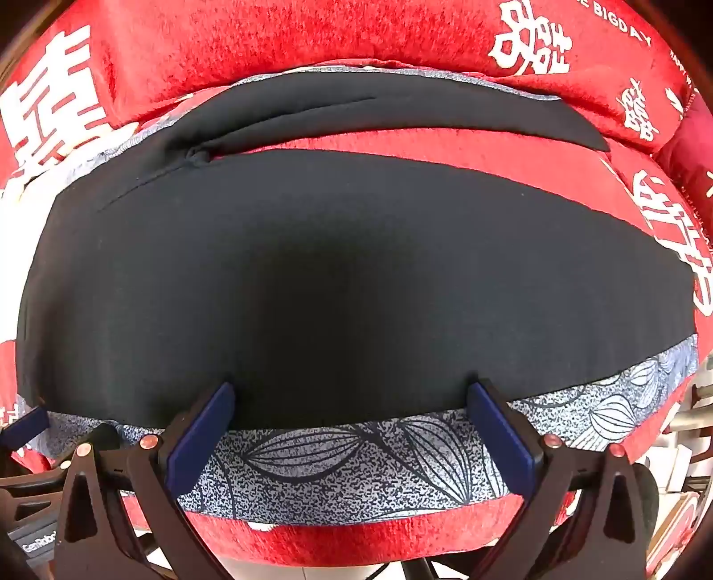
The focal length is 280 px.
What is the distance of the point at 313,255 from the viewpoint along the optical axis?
12.1 centimetres

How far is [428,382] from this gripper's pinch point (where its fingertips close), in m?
0.038

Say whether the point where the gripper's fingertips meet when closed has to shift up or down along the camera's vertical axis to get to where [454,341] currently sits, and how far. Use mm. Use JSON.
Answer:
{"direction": "up", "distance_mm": 21}

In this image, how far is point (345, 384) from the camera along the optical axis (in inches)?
4.15

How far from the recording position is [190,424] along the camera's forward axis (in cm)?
7.3

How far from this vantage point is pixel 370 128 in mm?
169

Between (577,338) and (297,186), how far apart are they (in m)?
0.172

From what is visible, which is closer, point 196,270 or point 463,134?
point 196,270

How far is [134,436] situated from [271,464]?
75 millimetres

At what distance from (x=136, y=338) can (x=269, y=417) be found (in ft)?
0.262

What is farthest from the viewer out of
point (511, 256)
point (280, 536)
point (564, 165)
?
point (564, 165)

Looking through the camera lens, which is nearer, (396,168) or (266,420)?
(266,420)

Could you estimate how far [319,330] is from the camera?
111 millimetres

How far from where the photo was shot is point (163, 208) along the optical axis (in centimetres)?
12.8

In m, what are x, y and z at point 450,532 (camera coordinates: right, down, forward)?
(0.046, 0.105, 0.088)

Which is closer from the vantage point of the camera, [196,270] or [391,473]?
[391,473]

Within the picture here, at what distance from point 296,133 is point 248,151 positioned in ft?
0.115

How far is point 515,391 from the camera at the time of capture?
0.344 feet

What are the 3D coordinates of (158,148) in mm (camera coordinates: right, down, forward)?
(-130, -106, 129)

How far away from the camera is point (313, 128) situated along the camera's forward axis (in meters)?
0.160

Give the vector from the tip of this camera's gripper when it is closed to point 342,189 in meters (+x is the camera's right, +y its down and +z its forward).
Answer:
(-0.006, -0.095, 0.003)

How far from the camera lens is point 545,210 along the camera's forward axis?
13.8 centimetres

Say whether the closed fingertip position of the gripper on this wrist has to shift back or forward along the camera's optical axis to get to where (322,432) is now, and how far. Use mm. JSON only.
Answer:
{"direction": "back", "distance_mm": 28}

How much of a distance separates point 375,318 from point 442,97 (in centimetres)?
19.4

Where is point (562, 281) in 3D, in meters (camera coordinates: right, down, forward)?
(0.119, -0.013, 0.121)

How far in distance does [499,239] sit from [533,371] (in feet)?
0.229

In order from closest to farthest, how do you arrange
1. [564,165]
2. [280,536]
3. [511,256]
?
[280,536] → [511,256] → [564,165]
